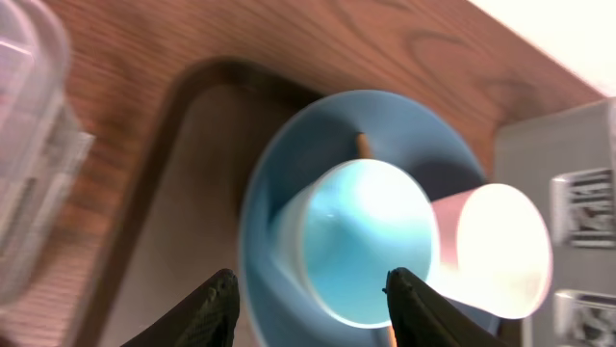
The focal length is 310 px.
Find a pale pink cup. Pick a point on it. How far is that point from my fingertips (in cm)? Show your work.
Where the fingertips would meet: at (307, 284), depth ≈ 9.5 cm
Pale pink cup: at (493, 275), depth ≈ 18.2 cm
Forward = object depth - fingertip depth = 18.2 - 9.5 = 8.7 cm
Right of the fingertips ≈ 10.8 cm
Down from the fingertips ≈ 2.5 cm
Distance = sqrt(forward^2 + right^2 + down^2) = sqrt(8.7^2 + 10.8^2 + 2.5^2) = 14.1 cm
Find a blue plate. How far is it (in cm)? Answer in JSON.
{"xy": [416, 143], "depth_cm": 24.9}
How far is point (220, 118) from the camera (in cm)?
21.7
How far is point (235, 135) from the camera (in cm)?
21.9
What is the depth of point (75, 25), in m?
0.19
